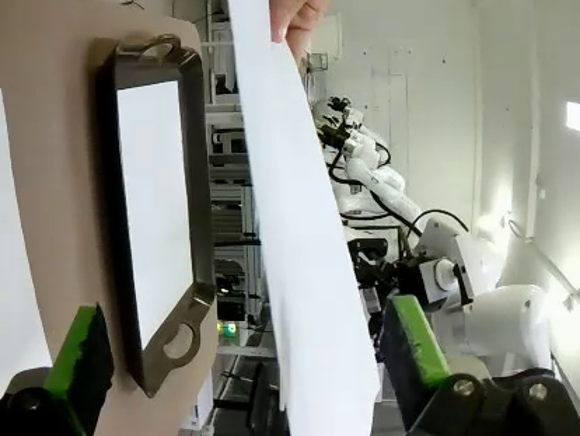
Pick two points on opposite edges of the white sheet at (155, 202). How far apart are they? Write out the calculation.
Actual size ≈ 29.0 cm
Opposite edges: (147, 86), (164, 318)
Size in pixels = √((164 − 147)² + (318 − 86)²) = 233 px
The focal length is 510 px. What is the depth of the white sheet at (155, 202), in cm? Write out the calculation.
Depth = focal length × actual size / size in pixels = 510 × 29.0 / 233 = 63.5 cm
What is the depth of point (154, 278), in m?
0.590
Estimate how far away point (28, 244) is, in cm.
36.5
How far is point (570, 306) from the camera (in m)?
2.685
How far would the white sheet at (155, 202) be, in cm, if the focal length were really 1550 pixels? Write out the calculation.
Depth = focal length × actual size / size in pixels = 1550 × 29.0 / 233 = 192.9 cm
